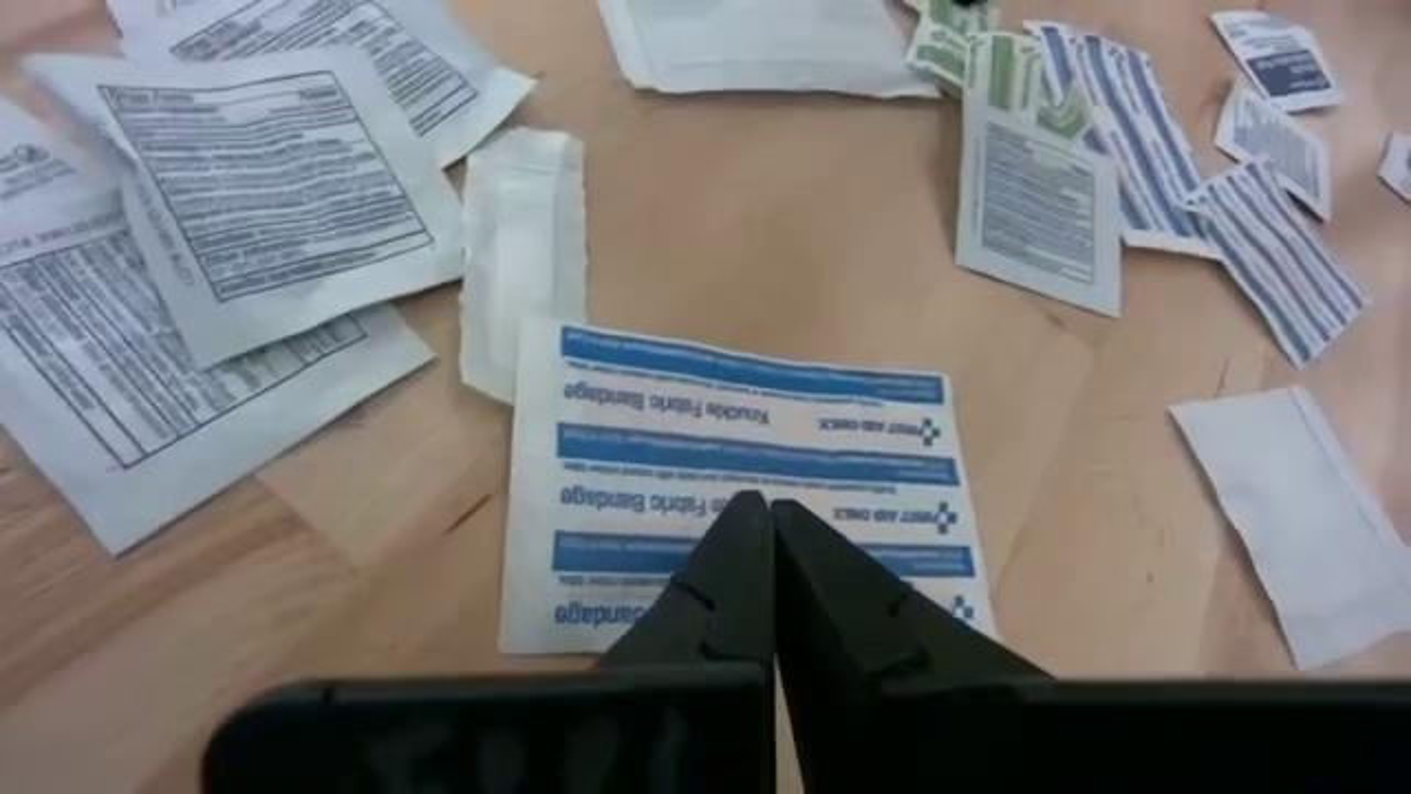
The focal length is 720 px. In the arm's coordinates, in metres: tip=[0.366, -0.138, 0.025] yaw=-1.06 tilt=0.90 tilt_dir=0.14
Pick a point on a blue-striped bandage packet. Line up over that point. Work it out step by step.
Blue-striped bandage packet: at (739, 473)
Spot straight below the gripper: (740, 548)
Error right in the picture ≈ 0.001 m
Error up in the picture ≈ 0.013 m
Picture right, in the arm's axes = (cos(yaw), sin(yaw)) = (cos(-1.06), sin(-1.06)) = (0.489, -0.872)
Picture up, in the arm's axes = (-sin(yaw), cos(yaw)) = (0.872, 0.489)
Move = error right × picture right + error up × picture up = 0.001 × (0.489, -0.872) + 0.013 × (0.872, 0.489) = (0.012, 0.005) m
Goal = tip + move = (0.366, -0.138) + (0.012, 0.005) = (0.378, -0.133) m
Length of the move = √(0.012² + 0.005²) = 0.013 m
Lined up before the move (within 0.02 m)? 0.013 < 0.02, so yes
